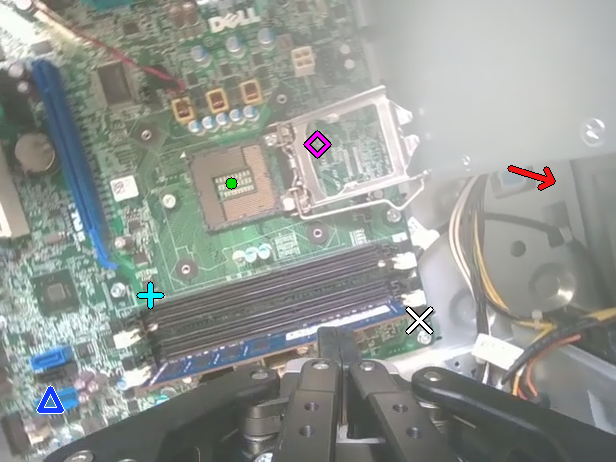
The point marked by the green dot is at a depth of 21 centimeters.
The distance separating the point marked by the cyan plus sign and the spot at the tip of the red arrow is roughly 24 centimeters.
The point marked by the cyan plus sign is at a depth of 21 centimeters.
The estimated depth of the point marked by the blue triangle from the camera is 21 centimeters.
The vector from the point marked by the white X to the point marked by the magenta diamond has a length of 11 centimeters.
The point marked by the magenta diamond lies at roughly 21 centimeters from the camera.
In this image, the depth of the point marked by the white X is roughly 22 centimeters.
